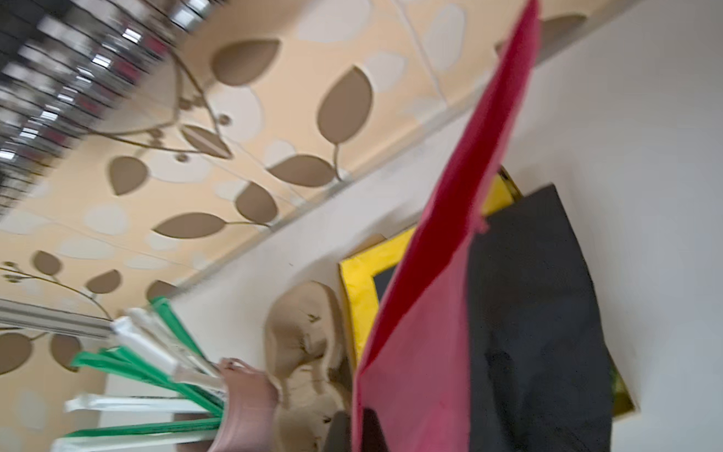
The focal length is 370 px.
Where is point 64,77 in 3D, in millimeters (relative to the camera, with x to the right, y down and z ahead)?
(-184, -86, 224)

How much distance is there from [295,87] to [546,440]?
406 millimetres

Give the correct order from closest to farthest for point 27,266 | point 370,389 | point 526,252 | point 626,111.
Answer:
point 370,389 → point 526,252 → point 626,111 → point 27,266

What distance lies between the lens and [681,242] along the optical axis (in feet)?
0.981

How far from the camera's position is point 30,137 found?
0.259 m

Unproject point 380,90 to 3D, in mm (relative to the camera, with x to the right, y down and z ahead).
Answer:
(24, -162, 469)

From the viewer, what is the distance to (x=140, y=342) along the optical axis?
1.102ft

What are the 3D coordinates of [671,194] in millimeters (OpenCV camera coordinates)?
(260, -25, 314)

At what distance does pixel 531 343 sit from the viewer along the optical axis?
0.283 metres

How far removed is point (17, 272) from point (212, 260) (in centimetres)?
32.9

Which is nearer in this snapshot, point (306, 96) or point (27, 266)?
point (306, 96)

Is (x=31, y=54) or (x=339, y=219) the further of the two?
(x=339, y=219)

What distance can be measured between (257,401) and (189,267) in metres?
0.404

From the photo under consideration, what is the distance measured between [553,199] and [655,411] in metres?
0.161

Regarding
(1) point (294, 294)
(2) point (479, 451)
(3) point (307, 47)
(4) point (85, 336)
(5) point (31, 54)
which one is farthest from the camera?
(4) point (85, 336)

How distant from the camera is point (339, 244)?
514 mm

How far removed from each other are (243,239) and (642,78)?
1.967 feet

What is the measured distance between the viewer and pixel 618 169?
0.343 m

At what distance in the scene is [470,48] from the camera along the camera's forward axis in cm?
44.2

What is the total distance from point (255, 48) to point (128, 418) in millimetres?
664

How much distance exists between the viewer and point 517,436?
0.913 ft

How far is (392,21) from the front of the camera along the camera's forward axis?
39.9 cm
